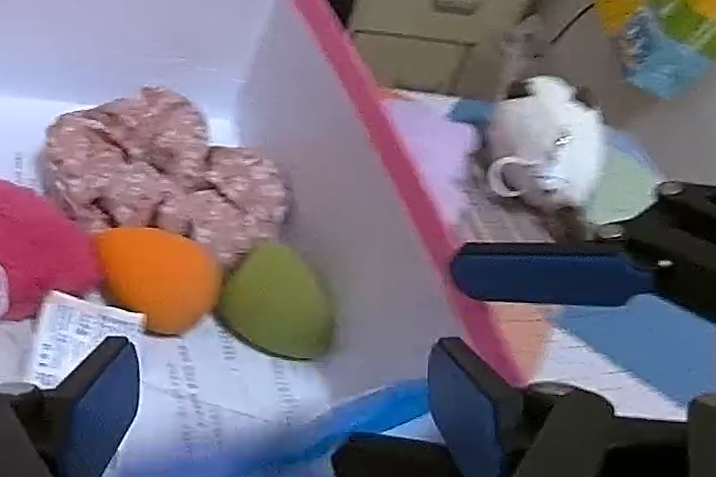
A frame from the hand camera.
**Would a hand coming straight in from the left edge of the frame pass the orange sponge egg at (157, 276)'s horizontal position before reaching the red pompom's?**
no

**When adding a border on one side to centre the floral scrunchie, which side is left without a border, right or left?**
right

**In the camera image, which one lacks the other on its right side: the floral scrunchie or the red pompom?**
the floral scrunchie

